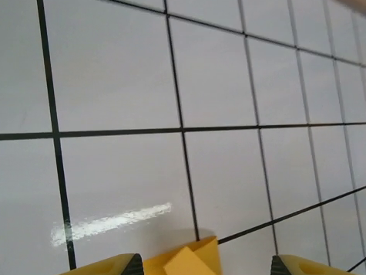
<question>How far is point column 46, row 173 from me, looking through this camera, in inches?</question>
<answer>Roughly 7.5 in.</answer>
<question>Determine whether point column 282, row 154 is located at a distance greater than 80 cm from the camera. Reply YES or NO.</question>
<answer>NO</answer>
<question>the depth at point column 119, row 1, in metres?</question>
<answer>Around 0.242 m.</answer>
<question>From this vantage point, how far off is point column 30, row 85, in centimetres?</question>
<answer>Around 19.4 cm.</answer>
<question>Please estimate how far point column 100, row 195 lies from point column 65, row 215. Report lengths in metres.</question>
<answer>0.025 m or so.</answer>
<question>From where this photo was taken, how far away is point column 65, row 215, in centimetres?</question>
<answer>The depth is 19.2 cm.</answer>
